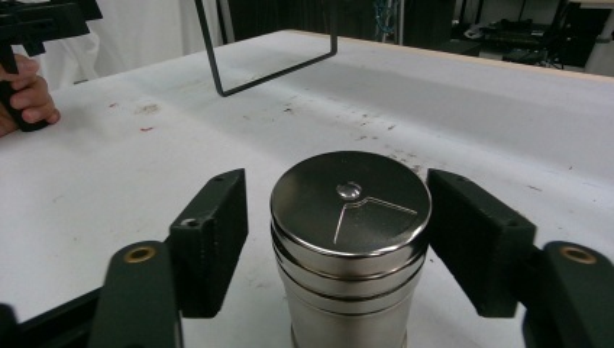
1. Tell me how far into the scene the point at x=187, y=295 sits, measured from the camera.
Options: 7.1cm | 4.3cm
7.1cm
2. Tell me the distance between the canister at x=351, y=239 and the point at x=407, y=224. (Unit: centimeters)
1.3cm.
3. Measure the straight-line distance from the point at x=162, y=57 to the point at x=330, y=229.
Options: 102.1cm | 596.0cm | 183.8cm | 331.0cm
183.8cm
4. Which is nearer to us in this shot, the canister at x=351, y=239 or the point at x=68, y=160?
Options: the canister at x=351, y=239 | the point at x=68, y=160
the canister at x=351, y=239
